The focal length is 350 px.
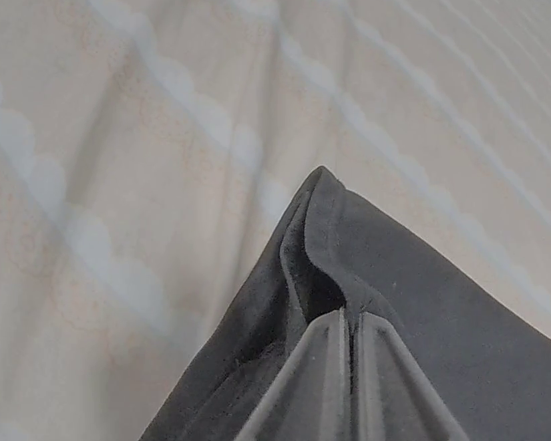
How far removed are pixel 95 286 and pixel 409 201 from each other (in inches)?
6.52

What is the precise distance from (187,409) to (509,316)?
0.625 feet

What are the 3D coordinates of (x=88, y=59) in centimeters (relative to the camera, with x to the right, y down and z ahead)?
(-9.5, -7.3, 15.2)

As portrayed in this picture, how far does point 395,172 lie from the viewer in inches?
7.83

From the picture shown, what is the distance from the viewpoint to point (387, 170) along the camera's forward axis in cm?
19.7

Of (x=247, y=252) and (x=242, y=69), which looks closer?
(x=247, y=252)

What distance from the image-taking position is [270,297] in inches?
5.73

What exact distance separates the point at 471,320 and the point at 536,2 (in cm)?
67.3

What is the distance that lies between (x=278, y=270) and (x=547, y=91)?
0.41 metres

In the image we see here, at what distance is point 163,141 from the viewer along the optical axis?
0.16m

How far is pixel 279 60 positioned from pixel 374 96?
0.224ft

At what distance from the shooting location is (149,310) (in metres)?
0.14

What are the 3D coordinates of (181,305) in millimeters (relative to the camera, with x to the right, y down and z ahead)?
(-38, 34, 141)

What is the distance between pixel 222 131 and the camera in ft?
0.55

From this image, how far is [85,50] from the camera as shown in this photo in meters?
0.15

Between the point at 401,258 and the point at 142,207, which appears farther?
the point at 401,258

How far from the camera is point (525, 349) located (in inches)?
7.40

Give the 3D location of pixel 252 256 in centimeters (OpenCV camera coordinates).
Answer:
(-1.0, 1.6, 15.6)

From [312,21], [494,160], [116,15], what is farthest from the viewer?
[494,160]

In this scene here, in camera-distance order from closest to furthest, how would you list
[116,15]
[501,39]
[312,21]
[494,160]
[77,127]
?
1. [77,127]
2. [116,15]
3. [312,21]
4. [494,160]
5. [501,39]

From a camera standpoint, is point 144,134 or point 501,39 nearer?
point 144,134

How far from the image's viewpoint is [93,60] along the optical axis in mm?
153

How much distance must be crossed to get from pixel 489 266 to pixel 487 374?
2.74 inches
